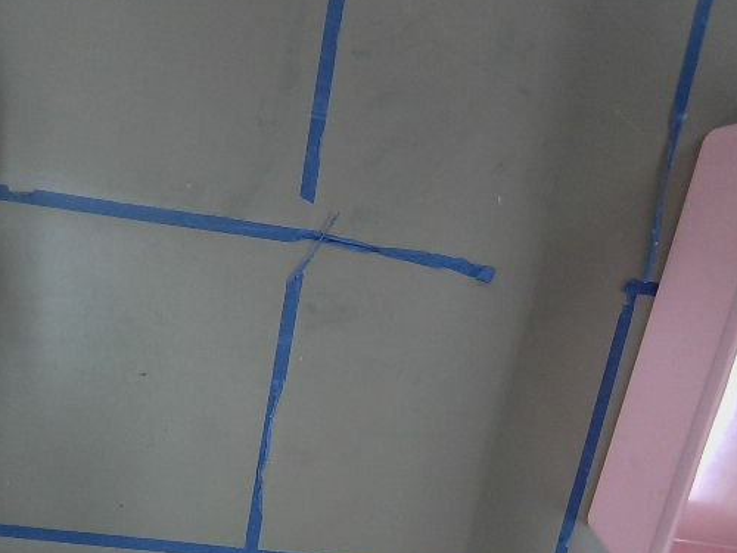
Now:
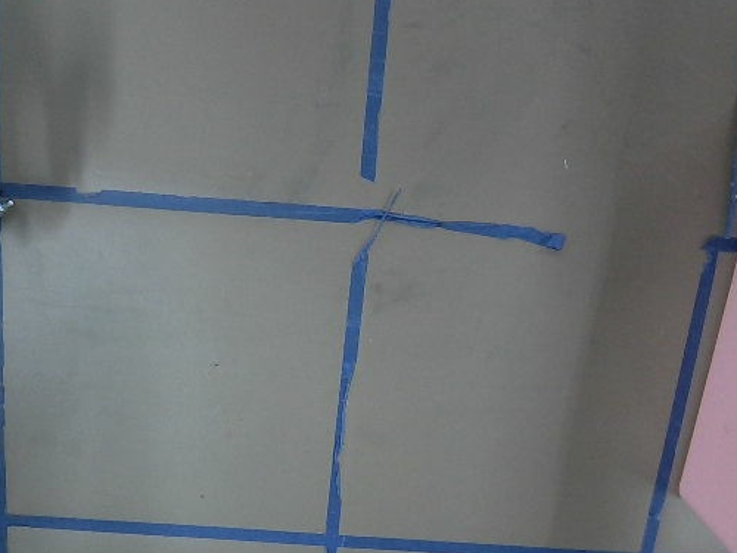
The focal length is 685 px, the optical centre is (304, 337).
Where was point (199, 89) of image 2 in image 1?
[142, 96]
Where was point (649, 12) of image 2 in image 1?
[586, 61]
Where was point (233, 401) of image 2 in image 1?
[159, 412]
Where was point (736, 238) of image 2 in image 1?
[653, 282]
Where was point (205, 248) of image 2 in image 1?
[139, 256]
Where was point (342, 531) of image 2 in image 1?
[261, 546]
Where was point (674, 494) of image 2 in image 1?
[582, 523]
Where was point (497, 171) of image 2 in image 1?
[433, 202]
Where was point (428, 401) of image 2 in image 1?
[353, 422]
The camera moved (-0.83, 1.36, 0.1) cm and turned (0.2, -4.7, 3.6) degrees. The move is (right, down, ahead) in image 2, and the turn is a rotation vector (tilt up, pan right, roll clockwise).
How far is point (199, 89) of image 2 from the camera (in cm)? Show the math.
Same point in image 1: (142, 96)
Lens distortion: small
With the camera's turn undone = (142, 96) rotated by (-0.2, 4.7, -3.6) degrees = (186, 111)
Disparity in y = 111 - 89 = 22 px
Pixels from centre = 111 - 337 = -226 px
Depth = (focal length * move down - pixels from centre * move ahead) / disparity = (685 * 1.36 - (-226) * 0.1) / 22 = (931.6 - (-22.6)) / 22 = 954.2 / 22 = 43.4 cm
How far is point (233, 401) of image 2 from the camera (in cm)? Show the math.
Same point in image 1: (159, 412)
Lens distortion: small
With the camera's turn undone = (159, 412) rotated by (-0.2, 4.7, -3.6) degrees = (222, 420)
Disparity in y = 420 - 401 = 19 px
Pixels from centre = 420 - 337 = 83 px
Depth = (focal length * move down - pixels from centre * move ahead) / disparity = (685 * 1.36 - 83 * 0.1) / 19 = (931.6 - 8.3) / 19 = 923.3 / 19 = 48.6 cm
